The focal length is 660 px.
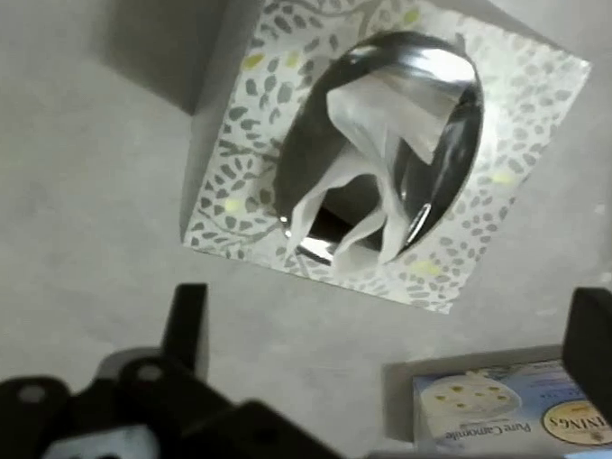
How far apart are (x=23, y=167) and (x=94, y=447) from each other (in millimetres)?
295

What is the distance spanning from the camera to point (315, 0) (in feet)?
0.662

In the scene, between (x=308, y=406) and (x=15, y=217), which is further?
(x=308, y=406)

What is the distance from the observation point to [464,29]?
0.688 feet

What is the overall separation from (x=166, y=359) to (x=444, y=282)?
0.169 m

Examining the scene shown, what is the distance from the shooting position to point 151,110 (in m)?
0.354

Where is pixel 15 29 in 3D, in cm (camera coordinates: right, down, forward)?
(-14.7, -10.1, 32.7)

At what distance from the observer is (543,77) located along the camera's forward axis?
0.726 feet

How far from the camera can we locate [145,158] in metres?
0.369

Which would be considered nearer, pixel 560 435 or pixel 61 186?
pixel 61 186

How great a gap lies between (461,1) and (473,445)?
0.272 m

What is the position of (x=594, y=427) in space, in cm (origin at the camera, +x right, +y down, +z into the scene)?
(17.3, 12.0, 40.9)

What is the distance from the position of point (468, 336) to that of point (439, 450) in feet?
0.272

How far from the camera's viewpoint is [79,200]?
0.380 meters

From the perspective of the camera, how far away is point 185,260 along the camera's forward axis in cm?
40.8

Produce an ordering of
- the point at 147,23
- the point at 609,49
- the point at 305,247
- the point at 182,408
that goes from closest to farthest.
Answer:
the point at 182,408 < the point at 305,247 < the point at 147,23 < the point at 609,49

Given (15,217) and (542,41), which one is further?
(15,217)

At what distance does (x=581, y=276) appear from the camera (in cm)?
43.4

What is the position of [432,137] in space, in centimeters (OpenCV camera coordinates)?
(3.9, -2.8, 20.7)

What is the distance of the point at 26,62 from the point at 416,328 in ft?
0.952

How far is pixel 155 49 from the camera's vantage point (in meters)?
0.337

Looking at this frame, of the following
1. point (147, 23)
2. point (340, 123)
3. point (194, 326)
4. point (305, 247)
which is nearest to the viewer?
point (194, 326)
